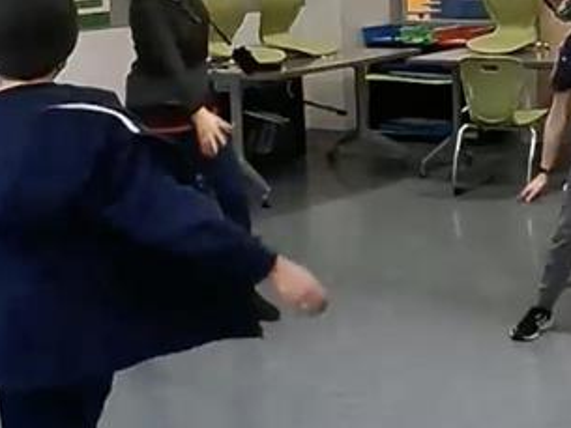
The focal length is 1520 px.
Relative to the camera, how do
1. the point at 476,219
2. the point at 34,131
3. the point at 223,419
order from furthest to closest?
the point at 476,219 > the point at 223,419 > the point at 34,131

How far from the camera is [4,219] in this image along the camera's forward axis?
2.50 m

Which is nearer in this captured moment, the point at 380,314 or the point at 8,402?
the point at 8,402

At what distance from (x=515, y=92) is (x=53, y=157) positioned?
5641 millimetres

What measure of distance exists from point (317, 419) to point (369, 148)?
16.3ft

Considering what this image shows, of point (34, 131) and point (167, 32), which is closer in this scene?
point (34, 131)

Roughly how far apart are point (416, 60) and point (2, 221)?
625 centimetres

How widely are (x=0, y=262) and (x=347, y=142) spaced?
23.2 feet

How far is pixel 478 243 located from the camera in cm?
680

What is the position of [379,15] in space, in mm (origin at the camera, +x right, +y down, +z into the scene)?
(626, -1324, 10152)

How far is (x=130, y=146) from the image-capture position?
8.18 ft

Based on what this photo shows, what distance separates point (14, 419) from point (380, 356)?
2.59 metres

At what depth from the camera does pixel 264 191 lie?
6.60 m

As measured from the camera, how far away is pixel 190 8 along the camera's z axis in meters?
5.35

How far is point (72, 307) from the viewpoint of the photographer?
258cm

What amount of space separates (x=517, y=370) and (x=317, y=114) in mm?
5426

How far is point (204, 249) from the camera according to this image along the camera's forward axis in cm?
245

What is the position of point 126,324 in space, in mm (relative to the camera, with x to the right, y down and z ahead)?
(-269, 188, 2619)

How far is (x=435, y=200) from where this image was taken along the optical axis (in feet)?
25.6

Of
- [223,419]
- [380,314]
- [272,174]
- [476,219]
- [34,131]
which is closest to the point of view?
[34,131]

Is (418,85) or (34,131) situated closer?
(34,131)

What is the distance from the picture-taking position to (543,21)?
896 centimetres

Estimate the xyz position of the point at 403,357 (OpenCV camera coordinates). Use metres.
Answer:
(0.40, 0.49, 5.13)
